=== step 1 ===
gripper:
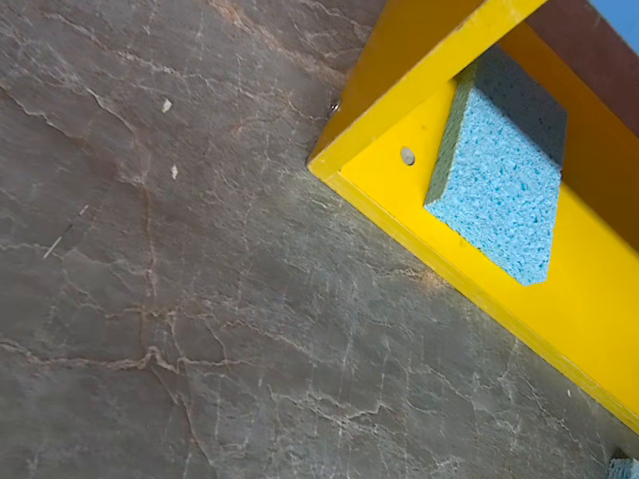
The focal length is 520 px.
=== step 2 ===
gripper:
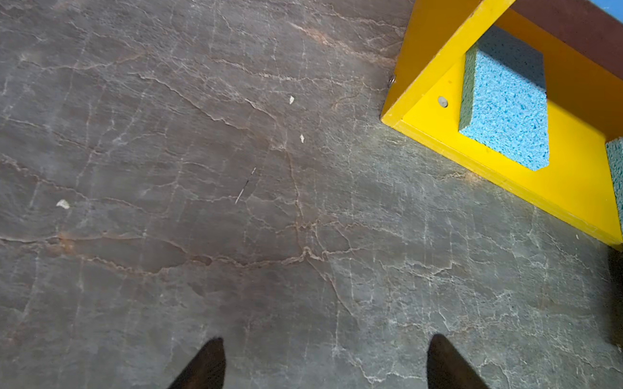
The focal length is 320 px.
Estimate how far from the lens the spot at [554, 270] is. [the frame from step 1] about 31.4 centimetres
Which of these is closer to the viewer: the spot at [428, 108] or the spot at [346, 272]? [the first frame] the spot at [346, 272]
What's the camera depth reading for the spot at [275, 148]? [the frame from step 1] about 25.0 centimetres
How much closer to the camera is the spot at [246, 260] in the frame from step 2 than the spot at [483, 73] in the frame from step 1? 11.9 centimetres
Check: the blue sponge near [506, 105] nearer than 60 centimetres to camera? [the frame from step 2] yes
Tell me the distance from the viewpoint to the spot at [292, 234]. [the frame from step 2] about 20.2 centimetres
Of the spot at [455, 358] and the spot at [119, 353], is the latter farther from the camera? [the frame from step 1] no
